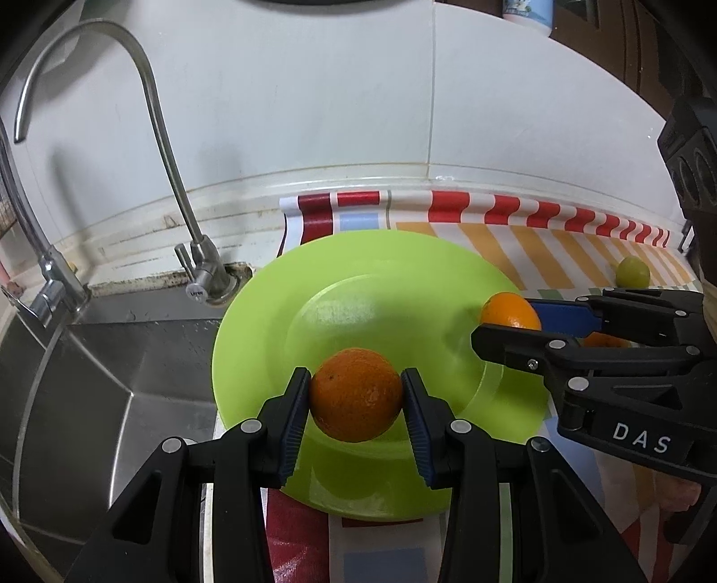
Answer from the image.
Measured from the camera, is the point at (x=125, y=386) farther than the point at (x=299, y=294)? -> yes
Measured from the camera, is the point at (x=533, y=434) farther than the point at (x=303, y=349)? -> no
Measured from the camera, is the point at (x=420, y=454) farther than the point at (x=334, y=356)? -> no
Say how far the point at (x=303, y=349) is from the point at (x=206, y=96). Give it in cm. -> 26.0 cm
